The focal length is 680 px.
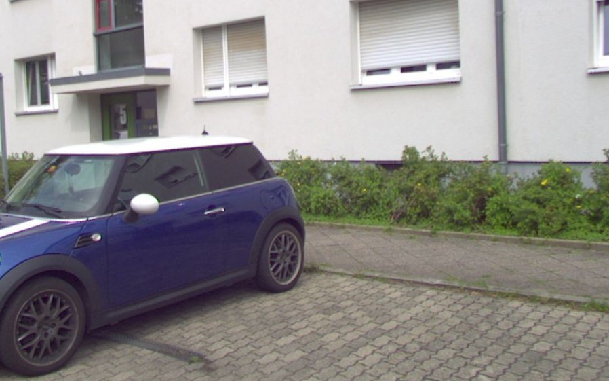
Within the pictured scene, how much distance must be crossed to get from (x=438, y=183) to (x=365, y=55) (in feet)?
9.10

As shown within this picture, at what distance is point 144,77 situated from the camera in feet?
40.8

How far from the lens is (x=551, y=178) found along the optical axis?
8277 mm

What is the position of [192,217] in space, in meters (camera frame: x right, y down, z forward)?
(-0.86, 0.20, 5.16)

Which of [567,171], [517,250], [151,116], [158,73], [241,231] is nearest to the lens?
[241,231]

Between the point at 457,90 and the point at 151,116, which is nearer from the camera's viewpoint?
the point at 457,90

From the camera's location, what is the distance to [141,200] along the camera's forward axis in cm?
463

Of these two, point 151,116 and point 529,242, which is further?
point 151,116

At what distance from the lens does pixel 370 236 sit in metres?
8.40

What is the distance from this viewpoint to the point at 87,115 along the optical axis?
14471 millimetres

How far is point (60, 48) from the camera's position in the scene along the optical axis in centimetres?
1477

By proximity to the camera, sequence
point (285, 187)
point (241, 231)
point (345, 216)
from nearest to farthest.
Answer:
point (241, 231), point (285, 187), point (345, 216)

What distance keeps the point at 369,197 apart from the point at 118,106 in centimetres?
734

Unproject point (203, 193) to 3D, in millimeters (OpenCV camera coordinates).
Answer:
(-815, 27, 5395)

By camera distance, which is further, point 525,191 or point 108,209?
point 525,191

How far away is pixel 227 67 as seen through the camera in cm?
1247

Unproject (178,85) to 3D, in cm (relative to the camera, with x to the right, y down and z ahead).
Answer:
(-245, -198, 1283)

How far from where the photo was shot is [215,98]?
12.4 meters

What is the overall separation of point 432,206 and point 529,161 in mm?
1594

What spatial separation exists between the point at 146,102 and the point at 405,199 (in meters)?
8.85

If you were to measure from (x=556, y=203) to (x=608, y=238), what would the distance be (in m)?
0.63

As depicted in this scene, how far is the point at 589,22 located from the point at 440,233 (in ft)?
10.7

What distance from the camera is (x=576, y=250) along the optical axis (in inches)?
285
